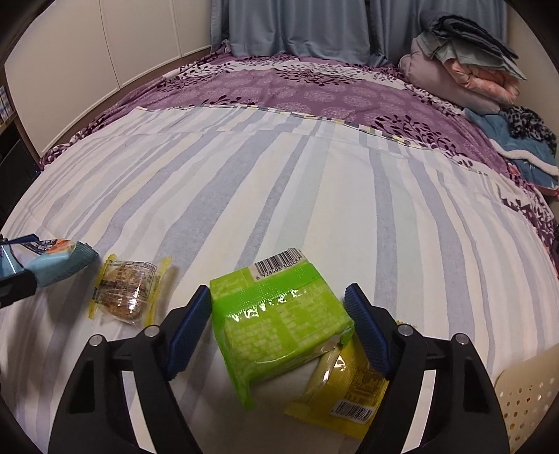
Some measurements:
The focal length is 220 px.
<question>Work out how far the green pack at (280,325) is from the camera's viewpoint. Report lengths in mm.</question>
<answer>Roughly 91 millimetres.</answer>
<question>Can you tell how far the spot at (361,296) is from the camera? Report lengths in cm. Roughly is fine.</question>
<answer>Roughly 10 centimetres.</answer>
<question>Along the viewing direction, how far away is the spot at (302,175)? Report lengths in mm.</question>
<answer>Roughly 213 millimetres.</answer>
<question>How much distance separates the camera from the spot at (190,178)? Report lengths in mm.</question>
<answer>Roughly 215 millimetres.</answer>
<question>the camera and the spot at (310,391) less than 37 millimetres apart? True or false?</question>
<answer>False.</answer>
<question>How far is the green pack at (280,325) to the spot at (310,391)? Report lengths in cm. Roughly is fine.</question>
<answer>Roughly 4 centimetres.</answer>
